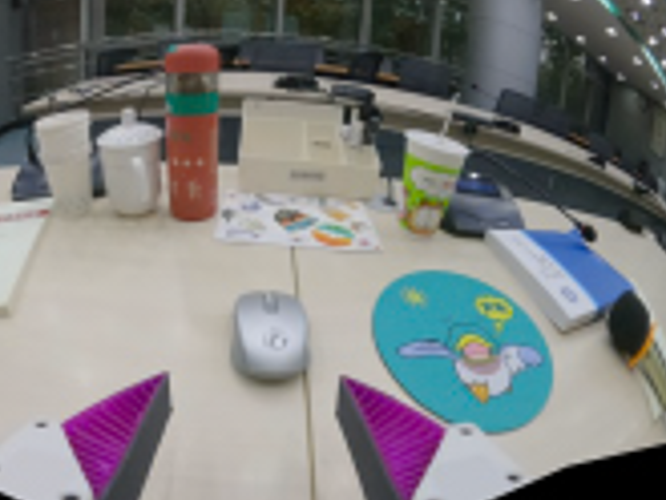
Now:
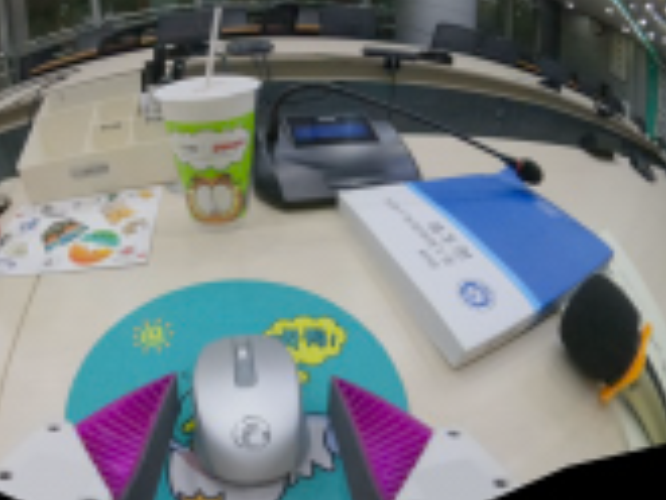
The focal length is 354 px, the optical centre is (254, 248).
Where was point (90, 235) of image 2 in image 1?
[324, 226]
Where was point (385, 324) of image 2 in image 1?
[527, 306]
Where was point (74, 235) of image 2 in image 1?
[308, 223]
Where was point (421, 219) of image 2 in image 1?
[536, 253]
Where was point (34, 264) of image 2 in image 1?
[282, 238]
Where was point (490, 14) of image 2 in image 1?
[546, 80]
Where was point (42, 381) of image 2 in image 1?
[342, 321]
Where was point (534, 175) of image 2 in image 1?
[591, 235]
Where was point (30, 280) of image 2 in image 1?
[285, 250]
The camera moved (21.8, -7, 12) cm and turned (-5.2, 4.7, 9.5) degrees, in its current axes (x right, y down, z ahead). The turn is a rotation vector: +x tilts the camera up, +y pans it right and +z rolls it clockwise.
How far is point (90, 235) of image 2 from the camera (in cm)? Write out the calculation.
Match in image 1: (324, 226)
Lens distortion: too large to triangulate
Estimated depth ≈ 34.7 cm
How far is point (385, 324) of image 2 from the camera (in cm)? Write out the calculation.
Match in image 1: (527, 306)
Lens distortion: too large to triangulate
Estimated depth ≈ 24.6 cm
